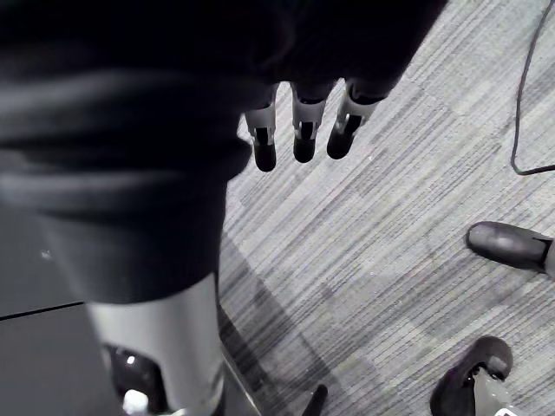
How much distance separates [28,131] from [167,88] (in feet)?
0.089

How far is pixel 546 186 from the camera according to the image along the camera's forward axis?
0.493m

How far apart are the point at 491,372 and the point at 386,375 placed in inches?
7.65

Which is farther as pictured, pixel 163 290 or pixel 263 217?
pixel 263 217

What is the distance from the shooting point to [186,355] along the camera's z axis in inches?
3.07

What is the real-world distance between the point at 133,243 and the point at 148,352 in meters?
0.034

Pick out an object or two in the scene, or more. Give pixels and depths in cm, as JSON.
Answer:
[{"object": "dark shoe", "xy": [507, 245], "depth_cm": 48.0}]

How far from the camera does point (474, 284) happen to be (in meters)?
0.529

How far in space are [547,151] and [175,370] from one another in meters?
0.724

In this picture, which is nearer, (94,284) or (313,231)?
(94,284)

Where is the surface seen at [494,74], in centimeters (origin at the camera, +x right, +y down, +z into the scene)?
(46.9, -29.8, 53.8)

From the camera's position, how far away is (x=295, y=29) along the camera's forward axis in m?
0.058

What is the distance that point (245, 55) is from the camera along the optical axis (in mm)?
55

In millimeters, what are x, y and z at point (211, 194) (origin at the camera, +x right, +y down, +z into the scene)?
(-15, -6, 66)

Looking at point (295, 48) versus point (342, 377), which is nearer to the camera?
point (295, 48)

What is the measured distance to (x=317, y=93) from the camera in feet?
0.369

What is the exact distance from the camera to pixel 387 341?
23.03 inches

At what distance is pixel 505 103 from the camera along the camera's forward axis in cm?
52.8
